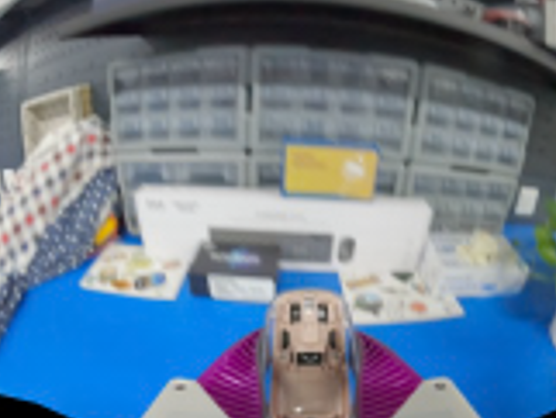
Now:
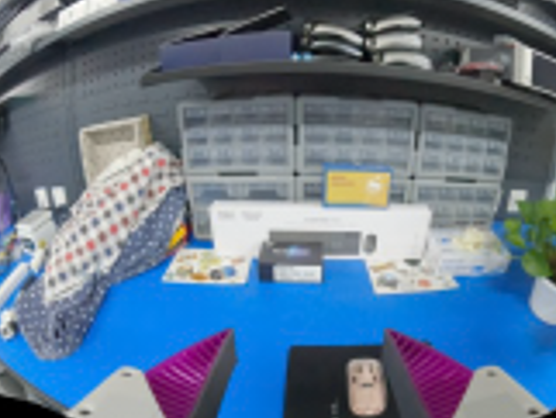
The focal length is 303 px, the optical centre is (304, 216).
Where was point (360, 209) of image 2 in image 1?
[334, 201]
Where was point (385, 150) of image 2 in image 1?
[371, 123]
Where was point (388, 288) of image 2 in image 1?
[368, 313]
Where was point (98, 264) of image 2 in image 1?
[14, 261]
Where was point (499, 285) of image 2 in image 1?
[513, 309]
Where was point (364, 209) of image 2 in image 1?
[339, 201]
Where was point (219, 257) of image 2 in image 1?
[150, 259]
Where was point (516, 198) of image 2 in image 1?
[527, 198]
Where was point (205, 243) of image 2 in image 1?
[138, 240]
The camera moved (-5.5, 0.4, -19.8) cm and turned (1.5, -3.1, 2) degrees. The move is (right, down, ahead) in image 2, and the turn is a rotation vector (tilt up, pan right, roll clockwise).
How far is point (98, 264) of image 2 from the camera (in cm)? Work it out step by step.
In image 1: (14, 261)
Lens distortion: too large to triangulate
Depth by eye ≈ 58.7 cm
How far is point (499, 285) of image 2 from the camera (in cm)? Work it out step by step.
In image 1: (513, 309)
Lens distortion: too large to triangulate
Depth by eye ≈ 63.3 cm
